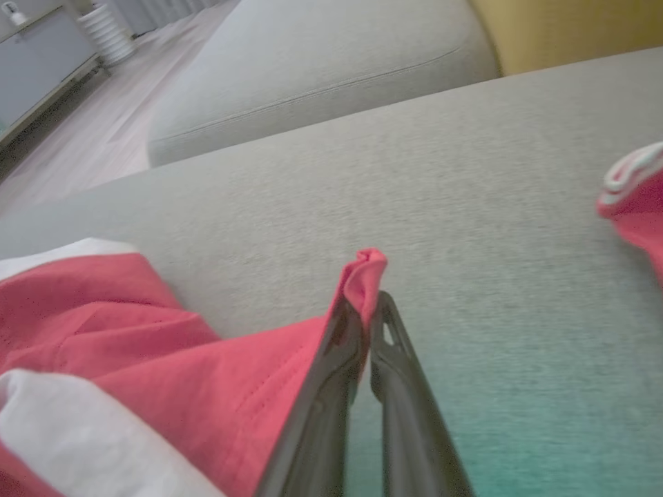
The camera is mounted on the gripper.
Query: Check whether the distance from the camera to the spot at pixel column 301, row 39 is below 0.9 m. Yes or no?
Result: Yes.
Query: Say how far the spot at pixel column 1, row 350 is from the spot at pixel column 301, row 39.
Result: ~0.538 m.
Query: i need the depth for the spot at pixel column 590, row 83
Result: ~0.233 m.
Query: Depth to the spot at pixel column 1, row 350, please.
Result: ~0.161 m.
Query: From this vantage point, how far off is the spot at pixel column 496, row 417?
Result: ~0.116 m.
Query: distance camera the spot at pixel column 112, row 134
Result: ~1.808 m.
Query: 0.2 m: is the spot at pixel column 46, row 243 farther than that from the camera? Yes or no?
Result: Yes.
